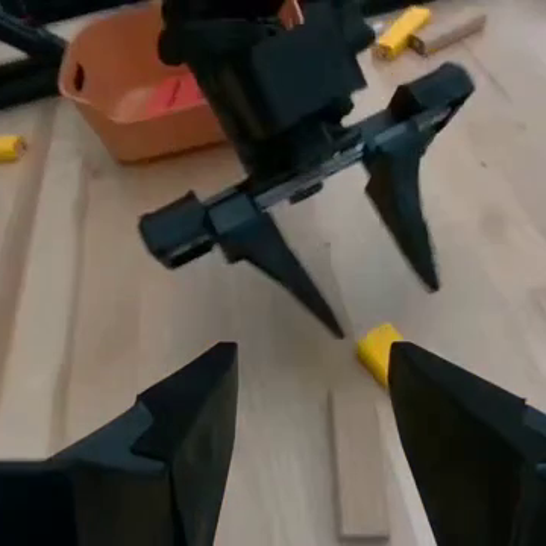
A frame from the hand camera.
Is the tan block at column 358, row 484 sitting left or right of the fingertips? right
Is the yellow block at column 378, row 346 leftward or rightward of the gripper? right
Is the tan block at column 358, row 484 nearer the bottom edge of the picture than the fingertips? yes
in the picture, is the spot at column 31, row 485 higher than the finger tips no
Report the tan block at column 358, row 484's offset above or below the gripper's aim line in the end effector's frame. down by 12.5 centimetres
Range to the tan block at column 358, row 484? about 24.1 centimetres
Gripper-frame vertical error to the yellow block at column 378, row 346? down by 8.0 centimetres
